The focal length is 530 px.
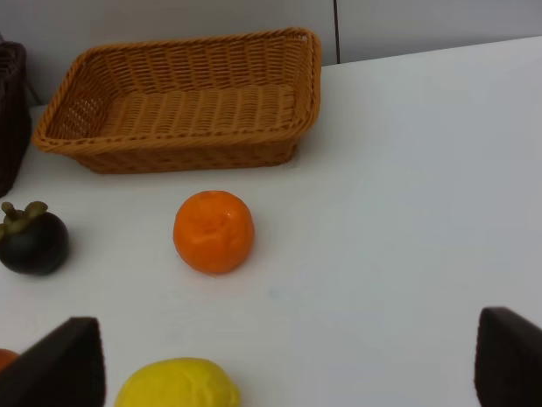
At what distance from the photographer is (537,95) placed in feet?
1.922

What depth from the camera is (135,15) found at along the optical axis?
2.138 ft

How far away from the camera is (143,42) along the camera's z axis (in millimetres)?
649

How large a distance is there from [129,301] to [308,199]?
19.2 centimetres

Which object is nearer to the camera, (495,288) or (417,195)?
(495,288)

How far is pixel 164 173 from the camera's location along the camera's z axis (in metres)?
0.574

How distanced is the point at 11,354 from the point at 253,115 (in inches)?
13.82

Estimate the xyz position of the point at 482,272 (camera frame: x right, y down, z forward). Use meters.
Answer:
(0.174, 0.057, 0.443)

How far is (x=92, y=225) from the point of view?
53.4 cm

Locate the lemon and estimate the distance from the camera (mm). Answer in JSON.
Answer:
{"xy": [178, 389], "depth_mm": 345}

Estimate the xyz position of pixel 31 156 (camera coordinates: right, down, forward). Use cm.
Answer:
(-27.5, -5.4, 62.0)

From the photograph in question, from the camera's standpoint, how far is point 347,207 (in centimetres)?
51.0

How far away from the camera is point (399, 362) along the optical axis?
1.307 ft

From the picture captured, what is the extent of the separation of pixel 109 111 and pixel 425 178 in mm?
388

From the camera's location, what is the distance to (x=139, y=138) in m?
0.516

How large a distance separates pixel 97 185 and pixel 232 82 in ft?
0.687

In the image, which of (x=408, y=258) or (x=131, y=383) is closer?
(x=131, y=383)
